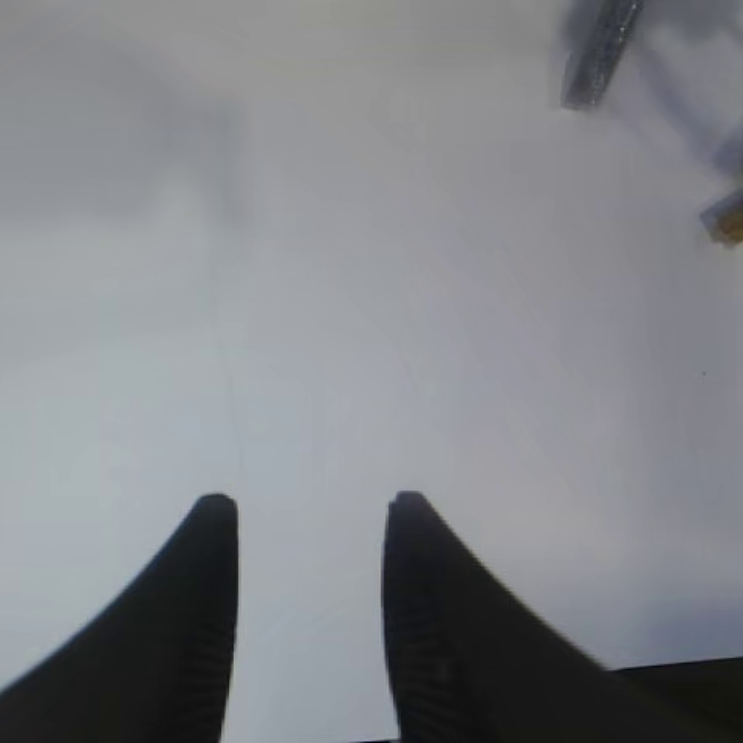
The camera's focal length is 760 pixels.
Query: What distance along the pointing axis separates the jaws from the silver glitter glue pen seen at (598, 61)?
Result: 23.4 centimeters
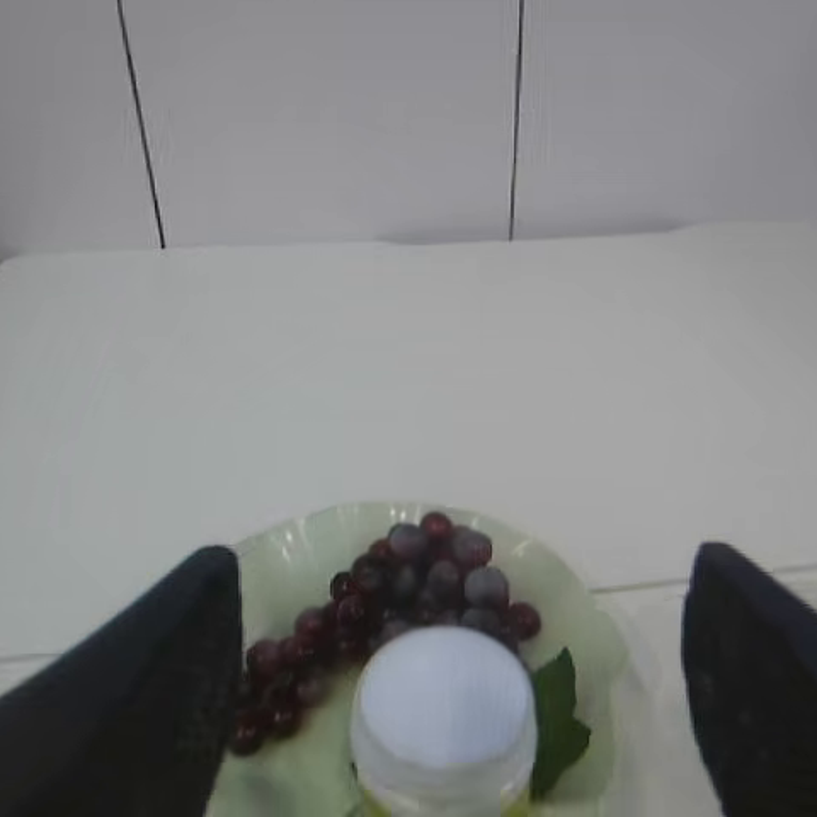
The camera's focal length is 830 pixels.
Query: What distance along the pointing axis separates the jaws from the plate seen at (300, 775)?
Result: 19.0 centimeters
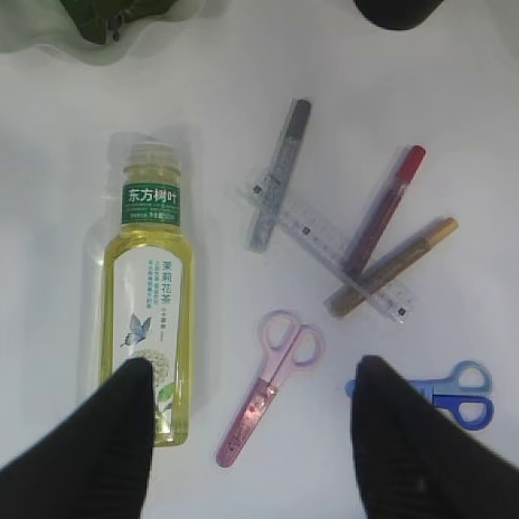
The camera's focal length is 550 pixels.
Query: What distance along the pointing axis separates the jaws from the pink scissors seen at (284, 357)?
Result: 27.0 centimeters
